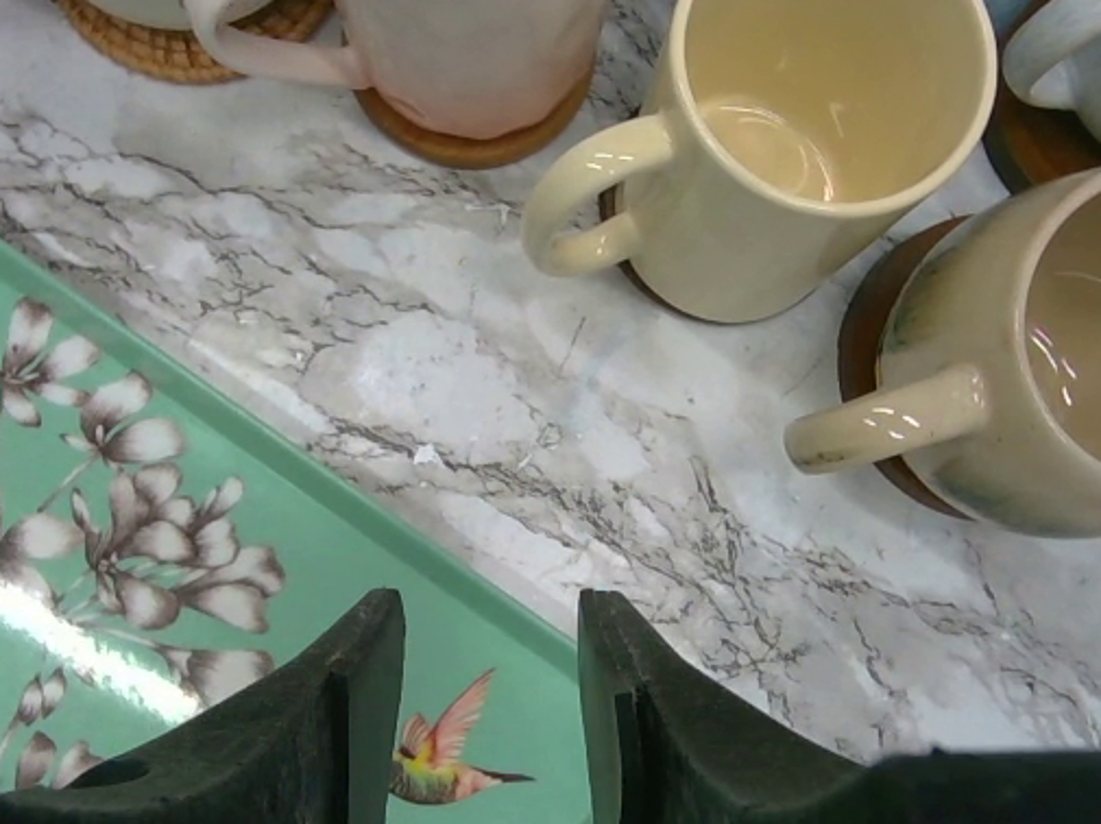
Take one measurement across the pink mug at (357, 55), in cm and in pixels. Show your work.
True size ≈ 11.6 cm
Opposite edges: (212, 55), (594, 55)
Size in the image = 594 − 212 = 382 px
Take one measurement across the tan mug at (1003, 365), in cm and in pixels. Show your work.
True size ≈ 8.9 cm
Opposite edges: (1003, 203), (1003, 526)
Size in the image = 526 − 203 = 323 px
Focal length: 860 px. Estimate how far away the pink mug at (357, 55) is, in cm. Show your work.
Depth = focal length × true size ÷ size in the image = 860 × 11.6 ÷ 382 = 26.1 cm
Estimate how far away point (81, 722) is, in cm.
28.1
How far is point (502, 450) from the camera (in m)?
0.299
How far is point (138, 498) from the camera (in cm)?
28.8
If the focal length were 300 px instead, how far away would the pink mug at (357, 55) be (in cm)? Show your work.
Depth = focal length × true size ÷ size in the image = 300 × 11.6 ÷ 382 = 9.1 cm
